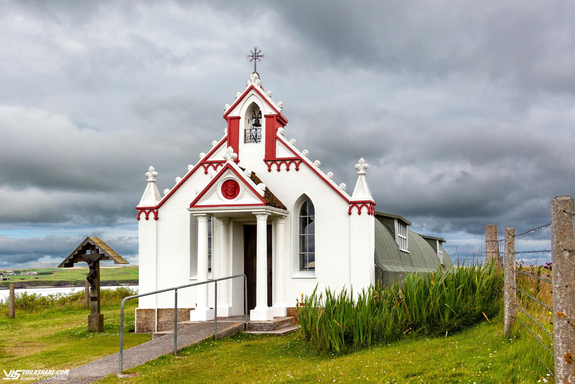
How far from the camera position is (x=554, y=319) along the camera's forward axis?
5.81 metres

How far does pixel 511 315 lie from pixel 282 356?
4.67 meters

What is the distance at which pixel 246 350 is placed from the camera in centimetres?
1174

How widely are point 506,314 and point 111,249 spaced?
512 inches

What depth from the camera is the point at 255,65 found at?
711 inches

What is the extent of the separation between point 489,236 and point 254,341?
20.7 feet

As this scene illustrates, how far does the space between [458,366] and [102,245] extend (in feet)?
42.6

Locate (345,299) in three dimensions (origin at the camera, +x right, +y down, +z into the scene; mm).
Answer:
(1257, 2325, 11164)

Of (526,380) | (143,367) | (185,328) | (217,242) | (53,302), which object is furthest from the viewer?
(53,302)

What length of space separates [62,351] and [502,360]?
35.9 feet

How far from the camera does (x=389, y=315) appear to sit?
10.7m

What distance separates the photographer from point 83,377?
960 centimetres

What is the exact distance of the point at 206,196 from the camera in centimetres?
1534

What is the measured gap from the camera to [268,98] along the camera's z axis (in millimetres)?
17031

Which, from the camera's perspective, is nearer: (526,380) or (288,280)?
(526,380)

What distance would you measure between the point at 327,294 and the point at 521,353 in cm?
464

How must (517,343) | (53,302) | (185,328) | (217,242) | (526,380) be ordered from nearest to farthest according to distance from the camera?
(526,380)
(517,343)
(185,328)
(217,242)
(53,302)

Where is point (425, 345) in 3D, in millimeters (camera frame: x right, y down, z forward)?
(2552, 2841, 9570)

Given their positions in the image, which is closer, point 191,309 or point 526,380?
point 526,380

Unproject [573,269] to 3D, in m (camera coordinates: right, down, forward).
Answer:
(3.09, 0.84, 5.59)

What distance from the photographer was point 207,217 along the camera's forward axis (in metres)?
15.6

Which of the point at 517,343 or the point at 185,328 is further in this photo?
the point at 185,328

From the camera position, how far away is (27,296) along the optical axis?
2575 centimetres
